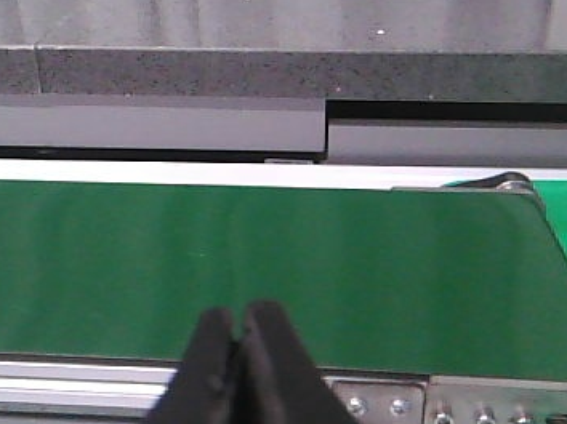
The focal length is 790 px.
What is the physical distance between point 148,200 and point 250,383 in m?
0.34

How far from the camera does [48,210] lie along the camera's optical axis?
0.41m

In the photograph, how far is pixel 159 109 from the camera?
24.36 inches

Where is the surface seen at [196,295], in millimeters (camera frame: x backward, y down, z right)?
(-348, 36, -38)

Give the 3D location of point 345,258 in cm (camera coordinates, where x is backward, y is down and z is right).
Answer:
(-37.6, 2.2, 2.9)

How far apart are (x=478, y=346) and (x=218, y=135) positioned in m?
0.35

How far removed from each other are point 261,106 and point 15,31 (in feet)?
0.69

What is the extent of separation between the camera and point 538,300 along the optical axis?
0.35 meters

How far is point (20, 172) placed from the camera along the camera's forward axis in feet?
2.00

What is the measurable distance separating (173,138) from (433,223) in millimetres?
287

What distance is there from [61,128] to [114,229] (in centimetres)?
26.1

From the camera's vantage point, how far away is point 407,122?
629 millimetres

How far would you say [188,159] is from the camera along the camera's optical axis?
0.64m

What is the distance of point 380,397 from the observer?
305 mm

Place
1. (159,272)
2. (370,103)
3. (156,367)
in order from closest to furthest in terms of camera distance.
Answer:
1. (156,367)
2. (159,272)
3. (370,103)

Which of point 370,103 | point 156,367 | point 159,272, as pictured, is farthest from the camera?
point 370,103

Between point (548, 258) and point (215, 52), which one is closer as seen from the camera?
point (548, 258)

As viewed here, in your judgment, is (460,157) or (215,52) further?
(460,157)

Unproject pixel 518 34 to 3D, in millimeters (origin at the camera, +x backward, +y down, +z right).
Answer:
(-620, -139, 182)

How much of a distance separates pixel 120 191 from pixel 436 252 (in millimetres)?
172

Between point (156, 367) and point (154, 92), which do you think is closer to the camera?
point (156, 367)

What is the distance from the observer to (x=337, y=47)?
58.8cm

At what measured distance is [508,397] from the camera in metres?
0.30
